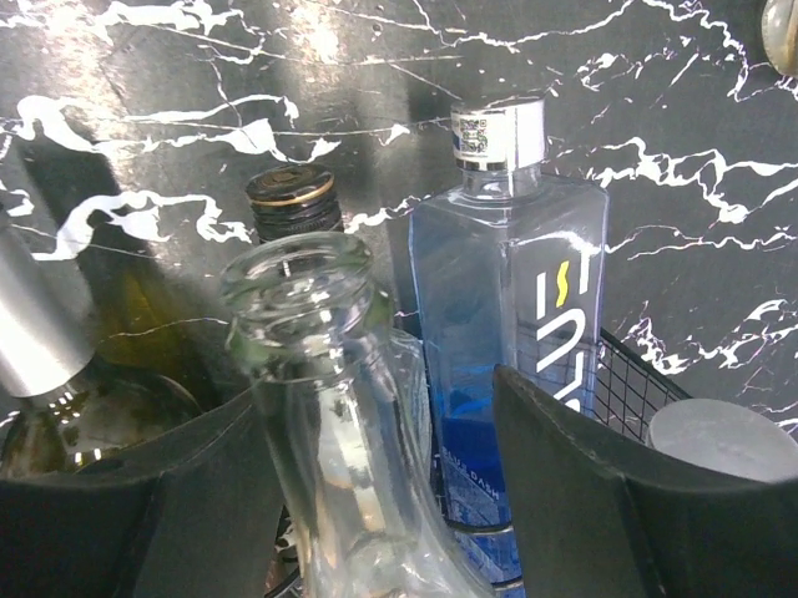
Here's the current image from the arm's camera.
In a mirror-image copy of this photo, is the blue bottle at (508, 246) to the right or left of the black cap at (292, 198)?
[A] right
[B] left
Answer: [B]
Suppose a hand presses on the camera-view right side of the dark bottle at (87, 408) and shoves it sideways; will the dark bottle at (87, 408) go away from the gripper or toward the gripper?
[A] toward the gripper
[B] away from the gripper
Answer: [B]
Once the picture is given a quarter turn to the left, is the black cap at (292, 198) positioned higher or lower than the silver cap at (500, 133)?
[A] higher
[B] lower
Answer: [B]
With the origin at the dark bottle at (87, 408) and x increasing to the right in the image, is the silver cap at (500, 133)'s x coordinate positive or negative?
[A] negative
[B] positive
Answer: [B]
